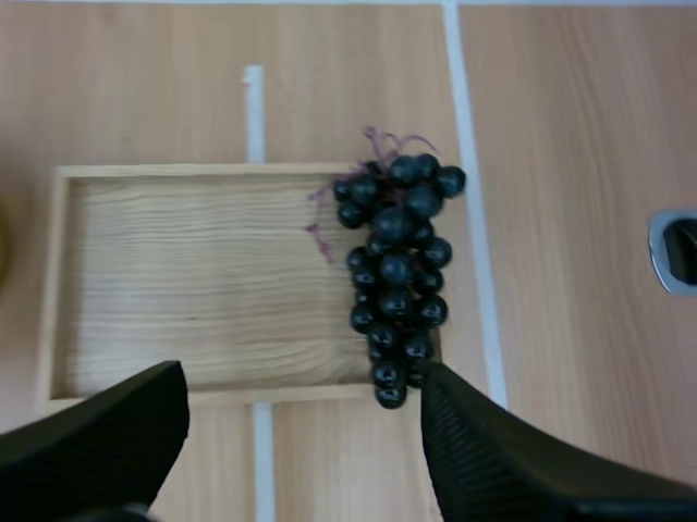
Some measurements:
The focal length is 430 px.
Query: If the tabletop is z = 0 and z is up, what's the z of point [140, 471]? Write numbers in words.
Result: eight inches
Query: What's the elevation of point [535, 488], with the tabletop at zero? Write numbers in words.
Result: nine inches
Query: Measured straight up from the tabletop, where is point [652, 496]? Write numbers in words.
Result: ten inches
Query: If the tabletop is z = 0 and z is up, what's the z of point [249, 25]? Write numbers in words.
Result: zero inches
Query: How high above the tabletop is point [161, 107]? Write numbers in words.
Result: zero inches
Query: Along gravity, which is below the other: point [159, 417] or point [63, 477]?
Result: point [159, 417]
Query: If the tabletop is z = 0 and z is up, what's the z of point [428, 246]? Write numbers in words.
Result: two inches
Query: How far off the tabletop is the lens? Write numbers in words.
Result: twelve inches
